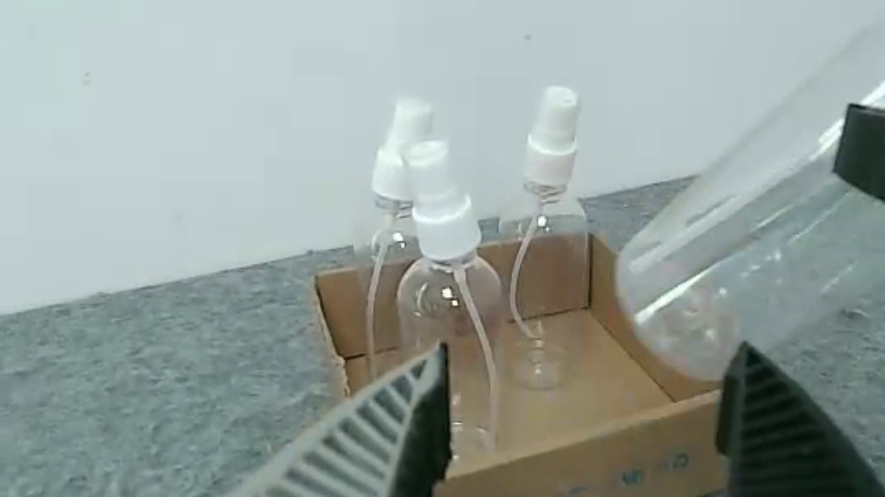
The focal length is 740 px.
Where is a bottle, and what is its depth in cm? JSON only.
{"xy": [545, 218], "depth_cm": 34.8}
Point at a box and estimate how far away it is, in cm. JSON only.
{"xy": [606, 449], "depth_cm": 27.4}
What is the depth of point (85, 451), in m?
0.332
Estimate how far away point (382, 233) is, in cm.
32.8
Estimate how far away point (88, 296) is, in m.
0.449
